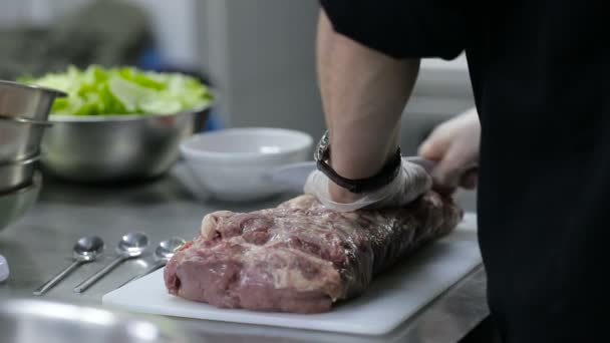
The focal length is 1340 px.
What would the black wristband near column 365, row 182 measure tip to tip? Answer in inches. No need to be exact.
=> 3 in
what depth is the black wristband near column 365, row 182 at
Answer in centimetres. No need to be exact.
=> 137 cm
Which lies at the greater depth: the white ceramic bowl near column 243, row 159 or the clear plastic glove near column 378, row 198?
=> the white ceramic bowl
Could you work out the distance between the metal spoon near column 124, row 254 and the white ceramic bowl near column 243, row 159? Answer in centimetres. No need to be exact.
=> 26 cm
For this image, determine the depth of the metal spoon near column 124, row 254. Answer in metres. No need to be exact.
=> 1.49 m
